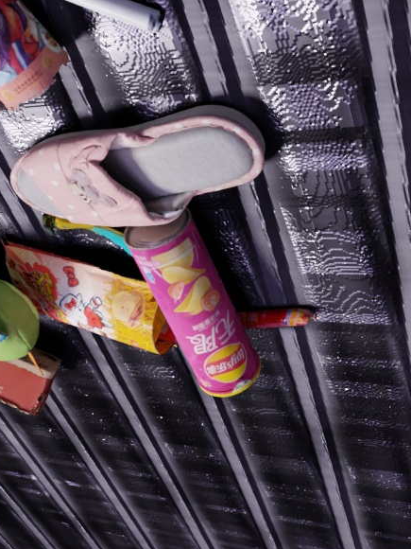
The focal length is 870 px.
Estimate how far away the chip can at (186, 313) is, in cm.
87.5
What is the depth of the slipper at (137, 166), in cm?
79.5
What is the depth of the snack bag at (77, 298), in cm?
97.7
